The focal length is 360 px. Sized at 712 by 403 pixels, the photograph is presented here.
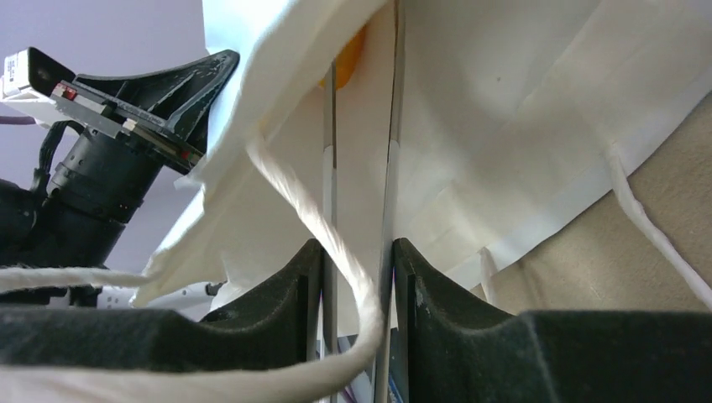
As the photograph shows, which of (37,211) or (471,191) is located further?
(37,211)

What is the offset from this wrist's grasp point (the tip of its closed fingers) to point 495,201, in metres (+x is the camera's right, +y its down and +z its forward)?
(0.070, -0.018, 0.037)

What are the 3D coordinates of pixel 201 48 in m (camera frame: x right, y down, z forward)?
(-0.244, -0.240, 0.546)

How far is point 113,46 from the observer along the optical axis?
511 millimetres

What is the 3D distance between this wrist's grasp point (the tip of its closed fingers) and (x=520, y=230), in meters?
0.08

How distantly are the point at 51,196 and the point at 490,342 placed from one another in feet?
1.00

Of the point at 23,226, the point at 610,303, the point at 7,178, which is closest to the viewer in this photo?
the point at 610,303

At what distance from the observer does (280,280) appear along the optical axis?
0.320 ft

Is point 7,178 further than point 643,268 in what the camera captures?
Yes

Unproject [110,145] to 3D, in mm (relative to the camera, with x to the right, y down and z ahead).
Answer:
(-177, -43, 252)

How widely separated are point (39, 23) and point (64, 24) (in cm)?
2.7

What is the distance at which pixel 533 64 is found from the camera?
0.15 meters

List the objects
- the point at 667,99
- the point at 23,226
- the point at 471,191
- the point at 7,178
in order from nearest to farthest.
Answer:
the point at 667,99 → the point at 471,191 → the point at 23,226 → the point at 7,178

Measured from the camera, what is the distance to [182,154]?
10.66 inches

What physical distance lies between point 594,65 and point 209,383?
0.504ft

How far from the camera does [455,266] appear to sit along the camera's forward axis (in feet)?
0.72

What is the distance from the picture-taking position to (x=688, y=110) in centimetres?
10.5

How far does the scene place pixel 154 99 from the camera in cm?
26.7

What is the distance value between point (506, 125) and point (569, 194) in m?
0.05

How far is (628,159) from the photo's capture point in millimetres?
122

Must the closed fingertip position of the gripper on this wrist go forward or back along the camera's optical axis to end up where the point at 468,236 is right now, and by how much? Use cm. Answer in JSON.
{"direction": "forward", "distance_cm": 5.7}

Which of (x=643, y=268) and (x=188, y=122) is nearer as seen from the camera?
(x=643, y=268)

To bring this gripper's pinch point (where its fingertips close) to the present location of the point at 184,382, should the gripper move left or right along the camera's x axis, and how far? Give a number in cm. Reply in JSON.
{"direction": "left", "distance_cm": 1.7}

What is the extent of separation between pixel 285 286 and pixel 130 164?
0.755 ft

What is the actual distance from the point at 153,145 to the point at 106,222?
69 millimetres

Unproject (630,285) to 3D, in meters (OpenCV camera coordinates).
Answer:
(0.093, 0.028, 0.124)

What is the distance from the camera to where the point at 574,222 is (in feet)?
0.47
